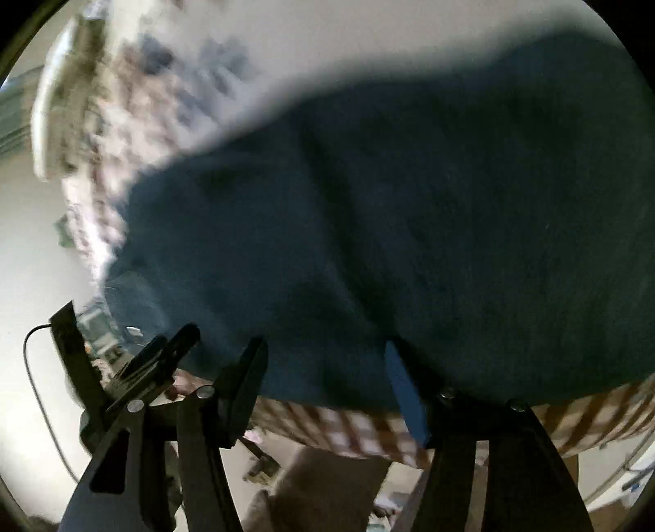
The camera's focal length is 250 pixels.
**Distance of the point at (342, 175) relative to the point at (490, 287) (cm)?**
8.5 cm

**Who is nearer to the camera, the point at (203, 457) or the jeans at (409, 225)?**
the point at (203, 457)

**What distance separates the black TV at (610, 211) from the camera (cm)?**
This image doesn't seem to have a black TV in it.

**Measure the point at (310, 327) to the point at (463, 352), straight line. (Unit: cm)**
9.2 cm

